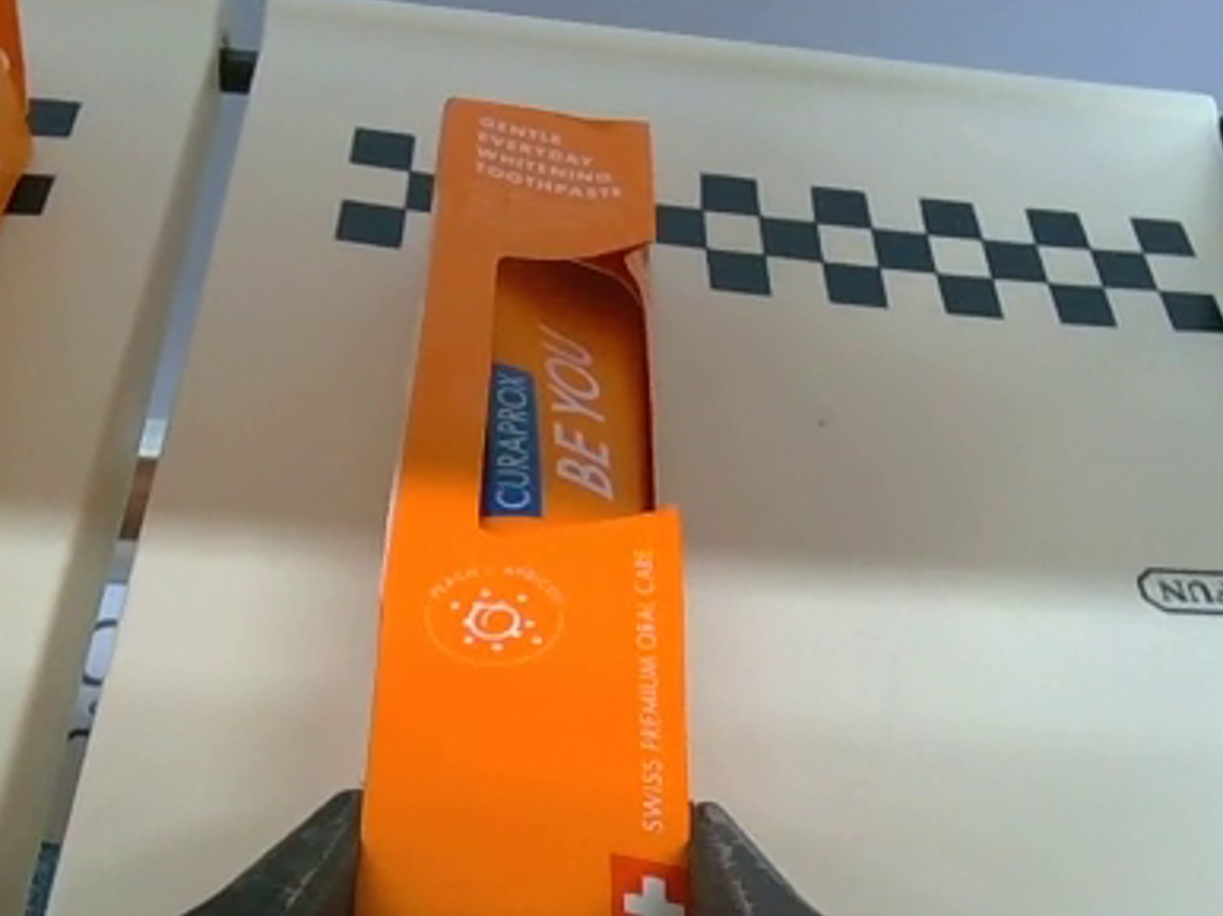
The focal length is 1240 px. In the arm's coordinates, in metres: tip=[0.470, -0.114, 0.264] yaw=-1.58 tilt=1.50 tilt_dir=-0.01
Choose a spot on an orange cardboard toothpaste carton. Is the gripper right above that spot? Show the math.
Orange cardboard toothpaste carton: at (521, 559)
Where the gripper would land: (531, 832)
Gap right in the picture: about -0.003 m
Gap up in the picture: about 0.029 m
Picture right, in the arm's axes = (cos(yaw), sin(yaw)) = (cos(-1.58), sin(-1.58)) = (-0.009, -1.000)
Picture up, in the arm's axes = (-sin(yaw), cos(yaw)) = (1.000, -0.009)
Move = gap right * picture right + gap up * picture up = -0.003 * (-0.009, -1.000) + 0.029 * (1.000, -0.009) = (0.029, 0.003) m
New position = tip + move = (0.470, -0.114) + (0.029, 0.003) = (0.499, -0.111) m
Distance to move = sqrt(0.029^2 + 0.003^2) = 0.029 m
Lined up (within 0.02 m)? 0.029 >= 0.02, so no
